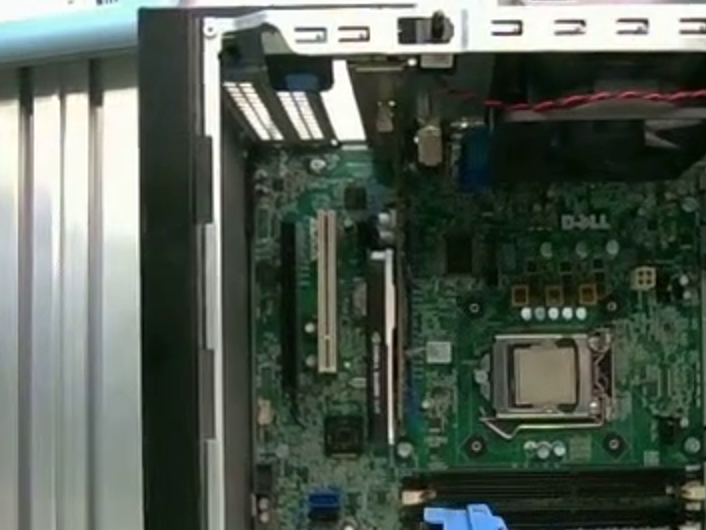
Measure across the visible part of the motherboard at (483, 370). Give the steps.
Physical size ≈ 24.2 cm
Endpoints: (255, 370), (701, 370)
Apparent size = 701 - 255 = 446 px
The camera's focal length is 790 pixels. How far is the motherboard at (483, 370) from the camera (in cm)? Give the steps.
Depth = focal length × physical size / apparent size = 790 × 24.2 / 446 = 42.9 cm
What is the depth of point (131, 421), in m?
0.45
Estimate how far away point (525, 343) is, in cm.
42.4
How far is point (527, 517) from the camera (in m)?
0.42
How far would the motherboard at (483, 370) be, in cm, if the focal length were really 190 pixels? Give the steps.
Depth = focal length × physical size / apparent size = 190 × 24.2 / 446 = 10.3 cm
